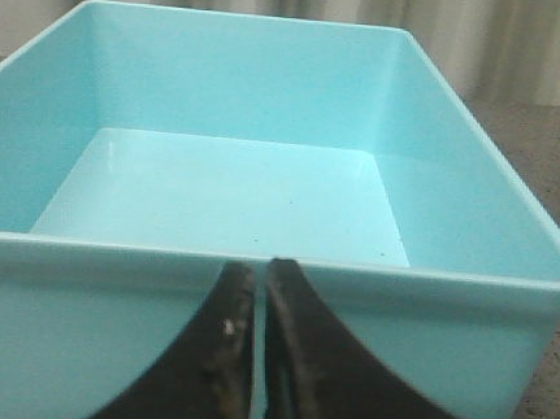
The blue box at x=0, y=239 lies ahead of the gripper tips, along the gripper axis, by 0.07 m.
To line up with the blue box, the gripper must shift left.
